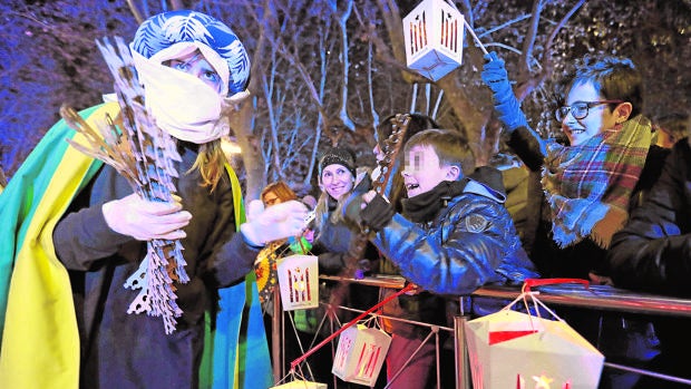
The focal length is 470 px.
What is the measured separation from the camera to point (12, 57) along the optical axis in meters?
2.52

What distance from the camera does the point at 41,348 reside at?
56.9 inches

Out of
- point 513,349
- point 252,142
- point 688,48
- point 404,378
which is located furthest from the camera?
point 252,142

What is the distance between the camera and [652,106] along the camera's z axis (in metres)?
3.59

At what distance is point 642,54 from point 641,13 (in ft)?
0.97

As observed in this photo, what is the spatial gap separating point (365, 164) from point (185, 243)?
2657 millimetres

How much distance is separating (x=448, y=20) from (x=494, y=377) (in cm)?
148

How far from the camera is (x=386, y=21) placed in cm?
412

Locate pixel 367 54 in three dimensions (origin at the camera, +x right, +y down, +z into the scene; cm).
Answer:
(21, -133, 442)

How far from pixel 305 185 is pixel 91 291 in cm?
327

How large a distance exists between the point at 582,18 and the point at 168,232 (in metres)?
3.86

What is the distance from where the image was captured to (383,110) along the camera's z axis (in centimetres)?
480

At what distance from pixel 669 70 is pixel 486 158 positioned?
158cm

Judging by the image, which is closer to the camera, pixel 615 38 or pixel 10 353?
pixel 10 353

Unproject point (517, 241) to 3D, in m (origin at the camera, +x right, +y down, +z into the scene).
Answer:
(0.83, 0.23, 2.27)

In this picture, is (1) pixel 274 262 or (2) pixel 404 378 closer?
(2) pixel 404 378

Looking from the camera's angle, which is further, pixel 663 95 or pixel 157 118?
pixel 663 95

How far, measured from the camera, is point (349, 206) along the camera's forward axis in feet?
6.00

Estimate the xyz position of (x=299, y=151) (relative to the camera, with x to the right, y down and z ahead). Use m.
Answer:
(-0.46, -0.43, 4.64)

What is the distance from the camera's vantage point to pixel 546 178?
2557mm

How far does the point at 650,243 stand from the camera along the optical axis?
1.91 metres

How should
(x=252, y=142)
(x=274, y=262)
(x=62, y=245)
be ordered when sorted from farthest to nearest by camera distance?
(x=252, y=142) → (x=274, y=262) → (x=62, y=245)

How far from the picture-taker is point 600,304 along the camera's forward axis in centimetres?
146
